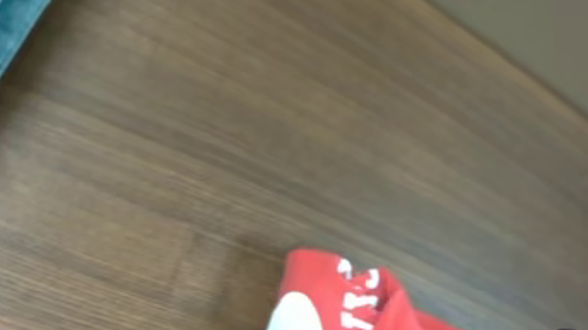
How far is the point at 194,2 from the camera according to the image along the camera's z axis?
0.399m

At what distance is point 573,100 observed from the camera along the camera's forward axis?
588mm

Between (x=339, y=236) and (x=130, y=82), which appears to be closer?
(x=130, y=82)

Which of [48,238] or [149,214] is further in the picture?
[149,214]

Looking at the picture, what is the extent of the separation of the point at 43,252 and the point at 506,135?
16.40 inches

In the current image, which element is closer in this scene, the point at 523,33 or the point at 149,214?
the point at 149,214

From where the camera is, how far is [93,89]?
1.155ft

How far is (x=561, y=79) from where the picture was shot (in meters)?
0.562

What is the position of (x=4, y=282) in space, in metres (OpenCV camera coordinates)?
(-0.163, 0.066, 0.307)

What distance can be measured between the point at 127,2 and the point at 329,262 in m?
0.221

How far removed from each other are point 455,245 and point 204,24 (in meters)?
0.275

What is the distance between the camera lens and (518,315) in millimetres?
495

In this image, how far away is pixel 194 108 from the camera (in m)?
0.383

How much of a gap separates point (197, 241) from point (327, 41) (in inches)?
7.68

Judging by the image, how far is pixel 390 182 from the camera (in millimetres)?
454

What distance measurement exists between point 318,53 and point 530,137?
0.245m

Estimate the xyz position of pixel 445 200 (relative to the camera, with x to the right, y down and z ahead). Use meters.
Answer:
(0.129, 0.031, 0.478)

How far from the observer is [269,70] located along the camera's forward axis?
1.374 ft

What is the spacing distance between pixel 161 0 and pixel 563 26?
1.138 feet

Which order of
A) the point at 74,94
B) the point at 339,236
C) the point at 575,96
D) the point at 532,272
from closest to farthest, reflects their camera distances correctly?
the point at 74,94 → the point at 339,236 → the point at 532,272 → the point at 575,96

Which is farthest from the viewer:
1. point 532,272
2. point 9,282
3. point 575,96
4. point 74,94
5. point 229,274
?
point 575,96

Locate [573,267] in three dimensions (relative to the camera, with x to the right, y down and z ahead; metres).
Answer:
(0.271, 0.100, 0.543)

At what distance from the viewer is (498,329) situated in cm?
48.0
